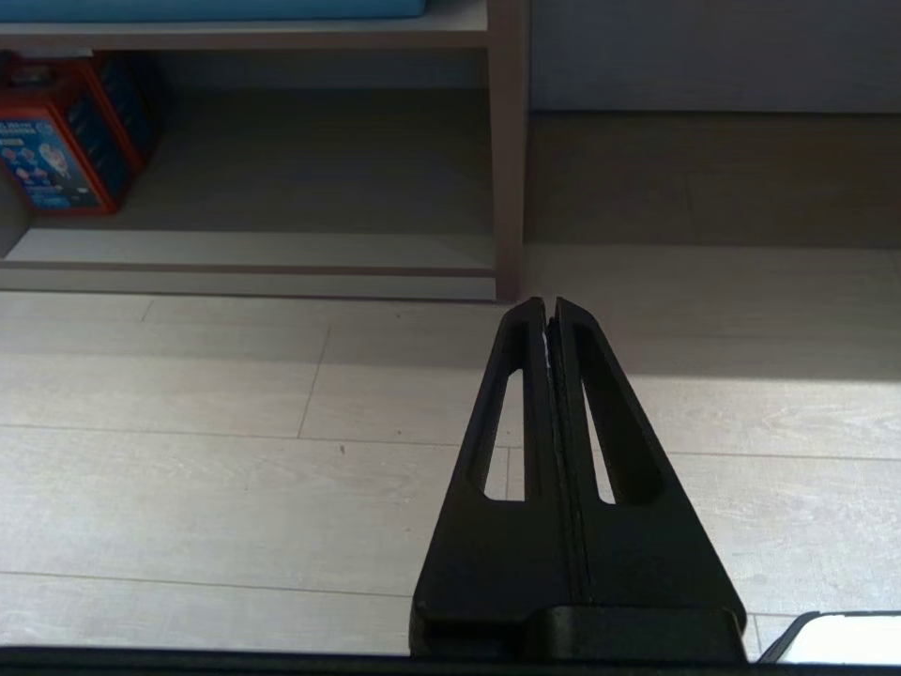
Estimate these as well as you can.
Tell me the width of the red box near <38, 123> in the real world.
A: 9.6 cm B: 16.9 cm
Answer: B: 16.9 cm
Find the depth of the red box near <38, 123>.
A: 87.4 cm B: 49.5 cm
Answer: A: 87.4 cm
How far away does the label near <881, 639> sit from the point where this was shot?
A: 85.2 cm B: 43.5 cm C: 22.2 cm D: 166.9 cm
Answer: B: 43.5 cm
